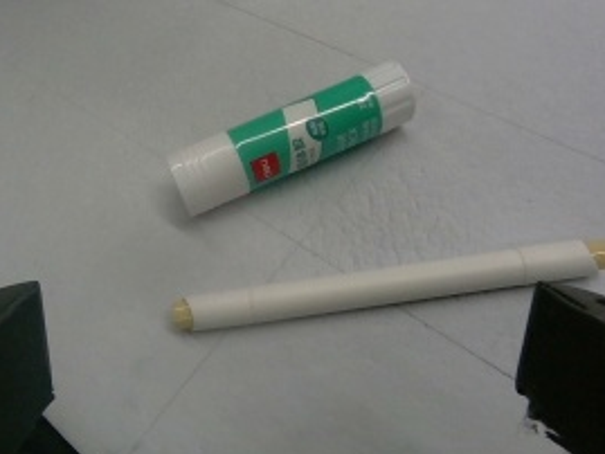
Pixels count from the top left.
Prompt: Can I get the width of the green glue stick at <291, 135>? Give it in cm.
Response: 2.5

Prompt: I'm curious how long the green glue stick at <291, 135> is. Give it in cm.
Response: 9.5

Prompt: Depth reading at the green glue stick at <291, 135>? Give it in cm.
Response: 18.3

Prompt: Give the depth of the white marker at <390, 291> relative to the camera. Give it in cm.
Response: 16.8

